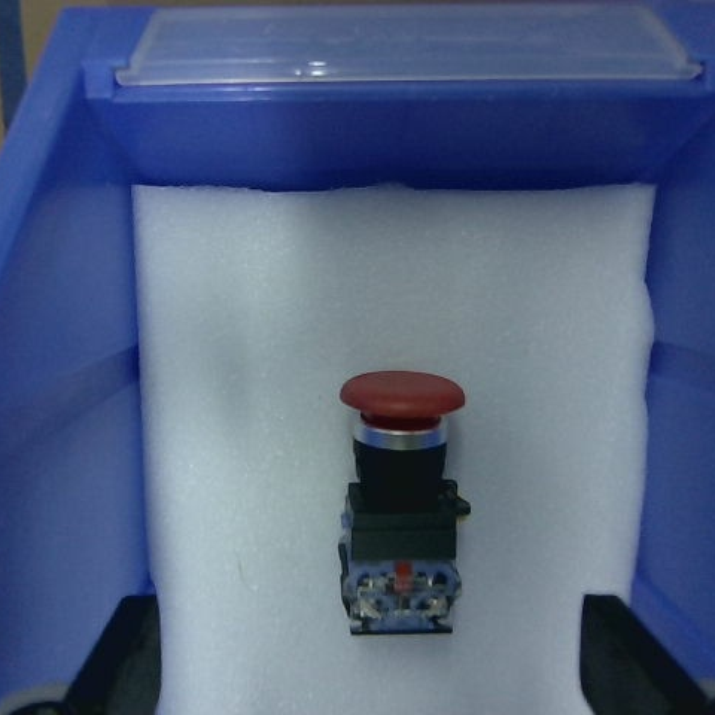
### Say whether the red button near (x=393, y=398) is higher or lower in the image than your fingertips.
higher

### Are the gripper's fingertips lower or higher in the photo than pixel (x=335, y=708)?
higher

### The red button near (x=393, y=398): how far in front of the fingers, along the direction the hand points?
approximately 48 millimetres

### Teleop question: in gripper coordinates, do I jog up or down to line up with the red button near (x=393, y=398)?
up

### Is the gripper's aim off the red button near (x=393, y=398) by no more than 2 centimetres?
no

